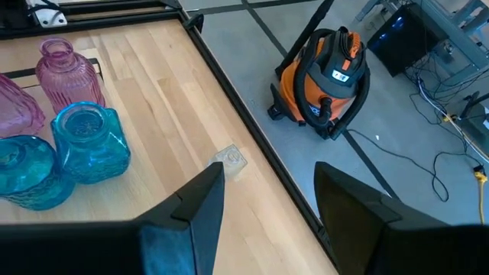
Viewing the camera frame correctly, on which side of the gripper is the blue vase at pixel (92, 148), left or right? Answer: left
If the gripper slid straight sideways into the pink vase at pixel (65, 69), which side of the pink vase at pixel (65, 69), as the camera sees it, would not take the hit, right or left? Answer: left
